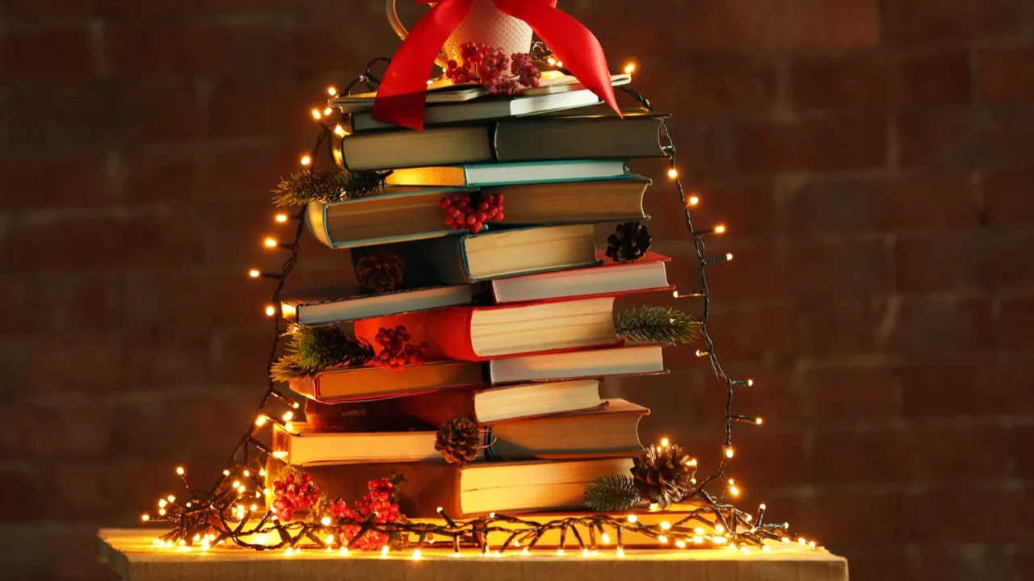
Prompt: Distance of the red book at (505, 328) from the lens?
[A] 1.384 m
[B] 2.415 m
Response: [A] 1.384 m

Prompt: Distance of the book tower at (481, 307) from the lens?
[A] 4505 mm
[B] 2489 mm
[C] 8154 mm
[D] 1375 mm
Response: [D] 1375 mm

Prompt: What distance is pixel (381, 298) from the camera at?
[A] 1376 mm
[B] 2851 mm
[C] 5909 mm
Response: [A] 1376 mm

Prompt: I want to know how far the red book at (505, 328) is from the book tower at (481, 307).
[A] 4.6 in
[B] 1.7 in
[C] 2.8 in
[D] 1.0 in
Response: [D] 1.0 in

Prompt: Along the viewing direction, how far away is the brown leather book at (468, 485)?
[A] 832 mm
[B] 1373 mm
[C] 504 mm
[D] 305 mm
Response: [B] 1373 mm

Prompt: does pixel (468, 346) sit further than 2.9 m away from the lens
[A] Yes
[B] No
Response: [B] No

